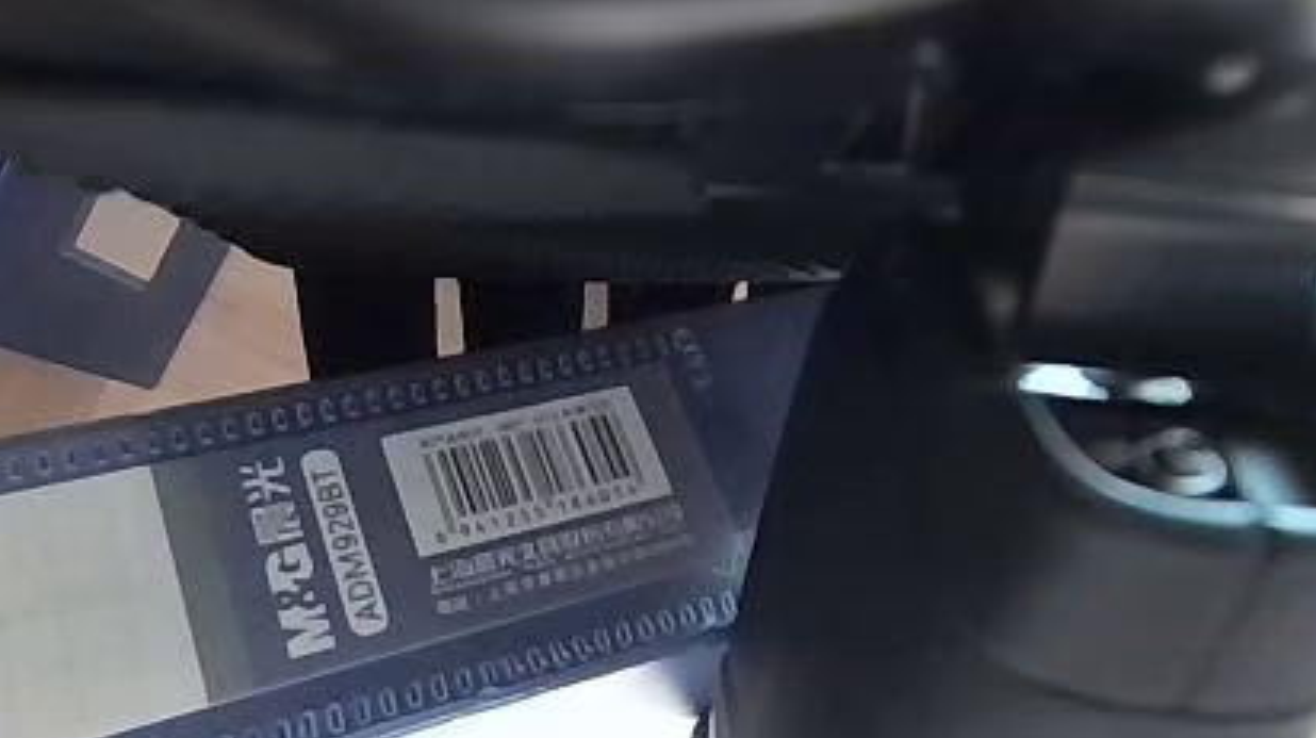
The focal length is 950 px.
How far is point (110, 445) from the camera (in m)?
0.086
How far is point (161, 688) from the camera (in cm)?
7.5
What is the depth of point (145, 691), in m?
0.075
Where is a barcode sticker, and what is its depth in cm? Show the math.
Pixel: (519, 471)
Opposite edges: (402, 498), (650, 436)
Span in pixels = sqrt((650 - 402)**2 + (498 - 436)**2) = 256 px
Actual span ~ 2.3 cm
Depth = focal length * actual span / span in pixels = 950 * 2.3 / 256 = 8.5 cm
